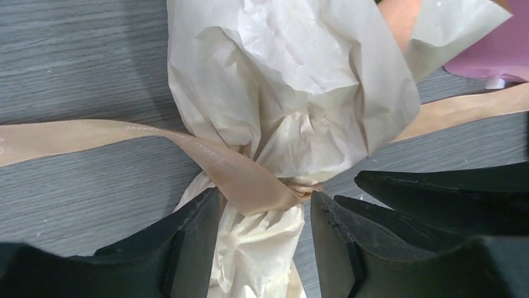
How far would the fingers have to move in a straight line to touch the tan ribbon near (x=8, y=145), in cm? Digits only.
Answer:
14.4
